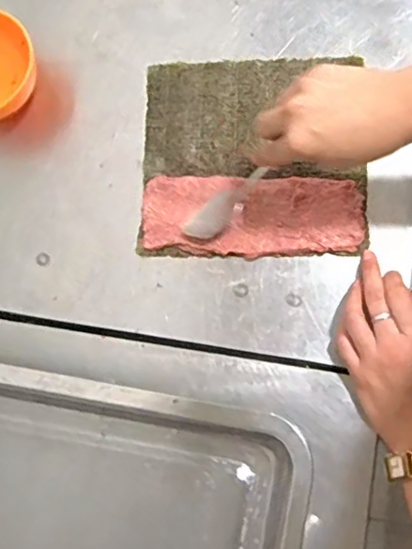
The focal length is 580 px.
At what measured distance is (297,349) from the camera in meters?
0.481

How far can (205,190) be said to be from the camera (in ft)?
1.665

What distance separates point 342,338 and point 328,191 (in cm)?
12.5

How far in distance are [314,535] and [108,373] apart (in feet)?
0.691

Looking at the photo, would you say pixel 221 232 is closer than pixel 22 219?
Yes

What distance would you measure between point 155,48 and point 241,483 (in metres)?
0.394

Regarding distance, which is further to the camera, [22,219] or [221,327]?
[22,219]

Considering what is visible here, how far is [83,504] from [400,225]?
345mm

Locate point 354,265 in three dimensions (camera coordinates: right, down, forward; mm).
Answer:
(127, -9, 486)

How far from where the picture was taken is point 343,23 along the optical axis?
0.520 m

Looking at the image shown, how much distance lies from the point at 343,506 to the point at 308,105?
0.310m

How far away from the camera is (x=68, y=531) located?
509 millimetres

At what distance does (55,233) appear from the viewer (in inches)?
21.50

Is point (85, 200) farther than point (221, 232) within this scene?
Yes

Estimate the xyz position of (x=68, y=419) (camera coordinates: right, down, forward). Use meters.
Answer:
(-0.108, 0.117, 0.512)

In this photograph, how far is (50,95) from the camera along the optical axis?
57.0 centimetres

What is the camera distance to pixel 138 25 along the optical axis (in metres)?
0.559

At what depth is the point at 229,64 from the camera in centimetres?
53.3

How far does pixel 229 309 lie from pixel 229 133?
0.159 m

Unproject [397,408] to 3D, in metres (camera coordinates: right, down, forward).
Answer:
(0.147, 0.102, 0.440)

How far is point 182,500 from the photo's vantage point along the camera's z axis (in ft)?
1.606
